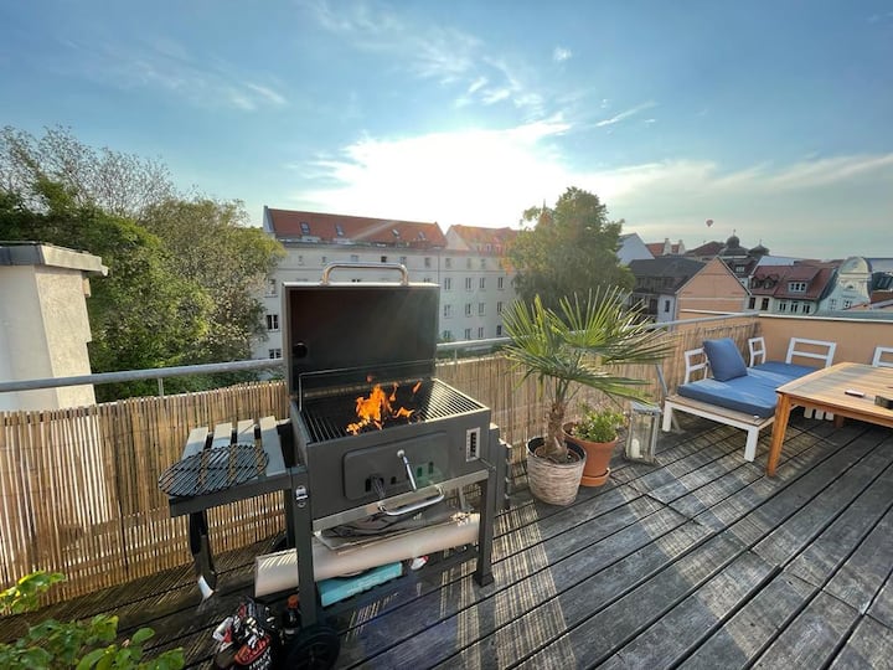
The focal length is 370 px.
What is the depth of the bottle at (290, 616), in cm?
147.2
